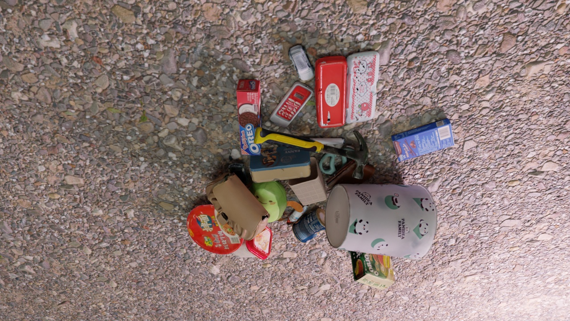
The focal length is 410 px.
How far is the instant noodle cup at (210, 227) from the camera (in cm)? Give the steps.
Endpoints: (192, 209), (230, 253)
Physical size ≈ 18.7 cm
Size in pixels = √((230 - 192)² + (253 - 209)²) = 58 px
Depth = focal length × physical size / size in pixels = 410 × 18.7 / 58 = 132.2 cm
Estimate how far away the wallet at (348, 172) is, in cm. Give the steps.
Endpoints: (328, 179), (374, 170)
Physical size ≈ 14.0 cm
Size in pixels = √((374 - 328)² + (179 - 170)²) = 47 px
Depth = focal length × physical size / size in pixels = 410 × 14.0 / 47 = 122.1 cm
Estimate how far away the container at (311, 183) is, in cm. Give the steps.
Endpoints: (310, 157), (325, 200)
Physical size ≈ 13.2 cm
Size in pixels = √((325 - 310)² + (200 - 157)²) = 46 px
Depth = focal length × physical size / size in pixels = 410 × 13.2 / 46 = 117.7 cm
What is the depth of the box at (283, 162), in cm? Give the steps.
Endpoints: (248, 166), (310, 160)
Physical size ≈ 17.3 cm
Size in pixels = √((310 - 248)² + (166 - 160)²) = 62 px
Depth = focal length × physical size / size in pixels = 410 × 17.3 / 62 = 114.4 cm
